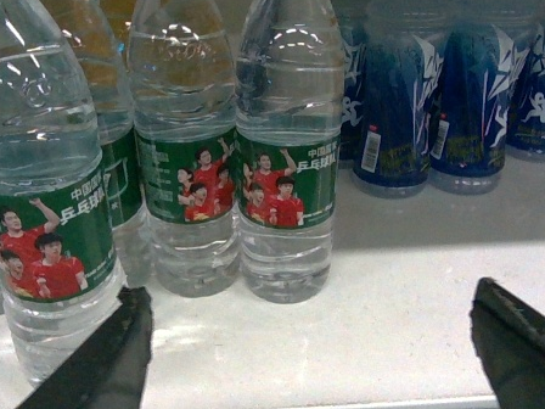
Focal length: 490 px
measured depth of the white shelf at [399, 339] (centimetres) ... 30.4
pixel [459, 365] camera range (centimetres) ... 28.7
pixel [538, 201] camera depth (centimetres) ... 45.0
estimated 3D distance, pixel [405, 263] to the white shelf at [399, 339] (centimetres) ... 7.8
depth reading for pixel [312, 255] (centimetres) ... 31.3
